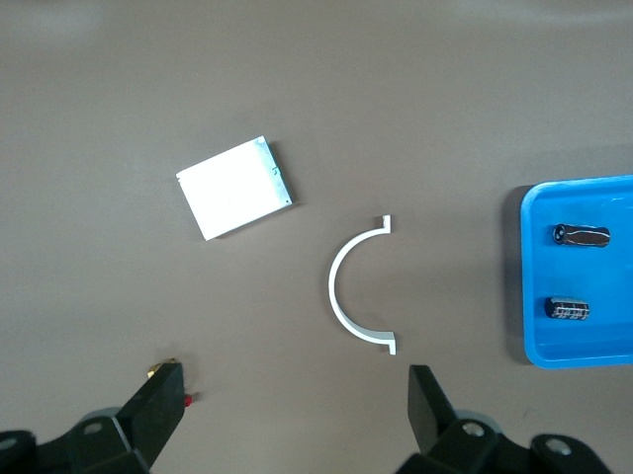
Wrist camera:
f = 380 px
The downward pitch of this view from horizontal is 85°.
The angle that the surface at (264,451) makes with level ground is 0°.
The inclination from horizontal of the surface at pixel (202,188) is 1°.
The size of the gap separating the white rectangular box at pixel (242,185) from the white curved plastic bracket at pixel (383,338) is 9.3 centimeters.
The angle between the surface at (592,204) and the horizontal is 2°.
